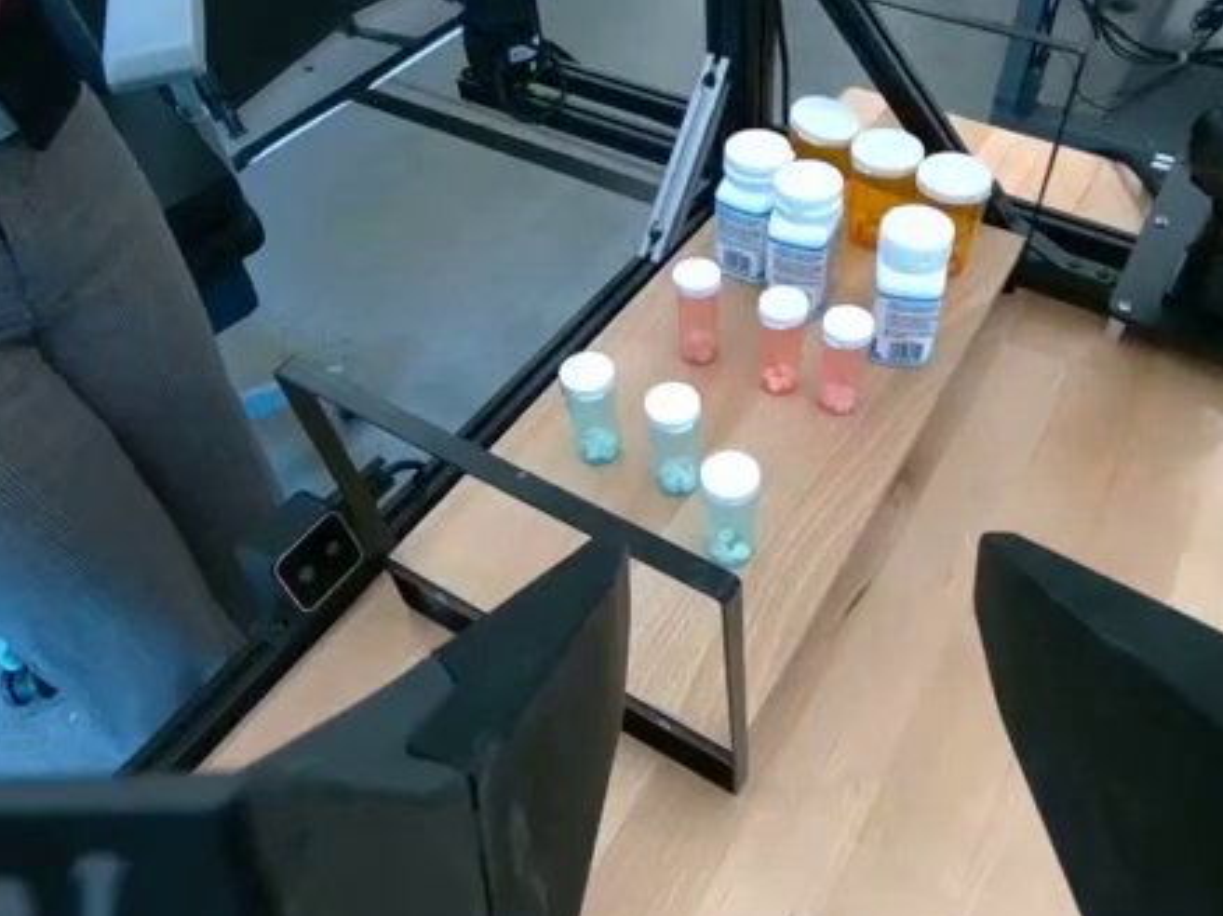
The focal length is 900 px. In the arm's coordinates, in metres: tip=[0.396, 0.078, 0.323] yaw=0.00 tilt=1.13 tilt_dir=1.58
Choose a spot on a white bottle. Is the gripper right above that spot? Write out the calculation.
White bottle: pixel (808, 182)
Going straight down, the gripper lands: below the image
Error right in the image ≈ 0.029 m
Error up in the image ≈ 0.390 m
Image right, in the arm's axes = (cos(yaw), sin(yaw)) = (cos(0.00), sin(0.00)) = (1.000, 0.000)
Image up, in the arm's axes = (-sin(yaw), cos(yaw)) = (0.000, 1.000)
Move = error right × image right + error up × image up = 0.029 × (1.000, 0.000) + 0.390 × (0.000, 1.000) = (0.029, 0.390) m
Target = tip + move = (0.396, 0.078) + (0.029, 0.390) = (0.425, 0.468) m
Length of the move = √(0.029² + 0.390²) = 0.391 m
Lined up (within 0.02 m)? 0.391 ≥ 0.02, so no
